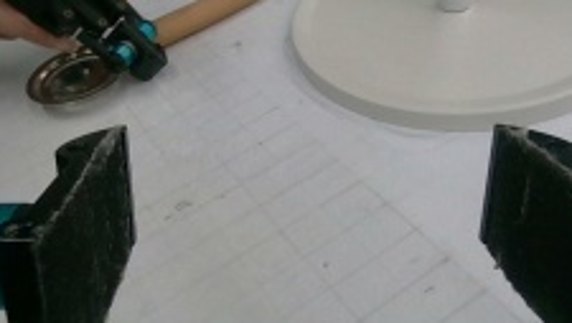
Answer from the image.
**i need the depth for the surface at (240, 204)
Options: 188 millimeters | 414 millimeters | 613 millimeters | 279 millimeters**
279 millimeters

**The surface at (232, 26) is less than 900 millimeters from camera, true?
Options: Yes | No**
Yes

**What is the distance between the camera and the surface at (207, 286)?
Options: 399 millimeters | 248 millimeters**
248 millimeters

